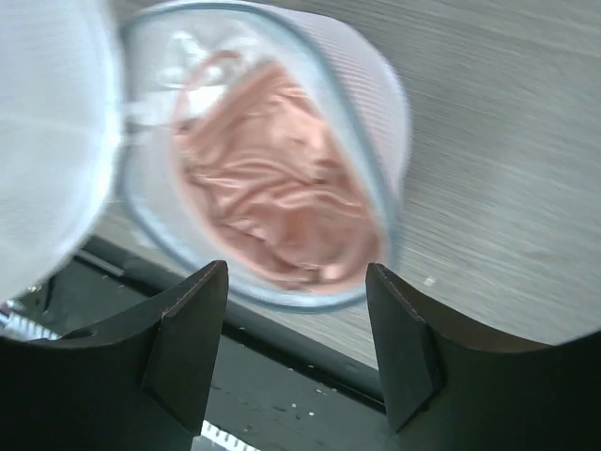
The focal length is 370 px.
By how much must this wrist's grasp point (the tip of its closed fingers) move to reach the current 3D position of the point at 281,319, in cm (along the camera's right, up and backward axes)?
(-1.7, -7.1, -19.7)

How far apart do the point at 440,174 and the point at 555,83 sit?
0.095 metres

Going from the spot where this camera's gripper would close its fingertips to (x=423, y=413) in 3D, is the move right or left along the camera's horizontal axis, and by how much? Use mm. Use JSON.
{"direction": "right", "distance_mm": 29}

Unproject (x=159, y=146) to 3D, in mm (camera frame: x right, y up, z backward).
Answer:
(-81, 45, -207)

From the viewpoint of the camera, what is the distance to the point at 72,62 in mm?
168

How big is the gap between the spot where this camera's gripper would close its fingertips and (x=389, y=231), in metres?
0.049

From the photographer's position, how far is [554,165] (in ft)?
0.859

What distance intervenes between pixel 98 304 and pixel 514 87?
0.441 metres

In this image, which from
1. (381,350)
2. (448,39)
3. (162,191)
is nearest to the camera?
(381,350)

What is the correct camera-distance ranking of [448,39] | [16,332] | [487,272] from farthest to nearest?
[16,332] → [487,272] → [448,39]

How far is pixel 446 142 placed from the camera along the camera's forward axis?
10.93 inches

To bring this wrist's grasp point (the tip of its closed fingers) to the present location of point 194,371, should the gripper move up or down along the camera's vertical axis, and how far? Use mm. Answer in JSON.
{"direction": "down", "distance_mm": 23}

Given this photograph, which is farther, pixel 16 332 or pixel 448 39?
pixel 16 332

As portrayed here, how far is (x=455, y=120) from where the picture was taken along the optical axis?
10.75 inches

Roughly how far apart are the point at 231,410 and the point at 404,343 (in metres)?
0.347

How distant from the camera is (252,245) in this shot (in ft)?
0.741

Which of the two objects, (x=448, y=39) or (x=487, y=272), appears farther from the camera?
(x=487, y=272)

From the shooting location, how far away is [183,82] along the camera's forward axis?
201 mm

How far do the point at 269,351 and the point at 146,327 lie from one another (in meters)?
0.300

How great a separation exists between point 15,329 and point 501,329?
1.750 ft

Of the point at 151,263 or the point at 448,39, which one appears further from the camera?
the point at 151,263

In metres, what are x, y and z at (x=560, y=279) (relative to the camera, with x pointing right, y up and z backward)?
(0.196, -0.041, -0.276)

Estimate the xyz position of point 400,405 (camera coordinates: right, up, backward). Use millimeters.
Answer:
(26, -47, -95)

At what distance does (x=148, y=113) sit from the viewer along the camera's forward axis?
198mm

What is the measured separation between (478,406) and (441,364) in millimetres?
10

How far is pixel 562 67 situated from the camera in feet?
0.815

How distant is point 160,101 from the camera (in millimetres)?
200
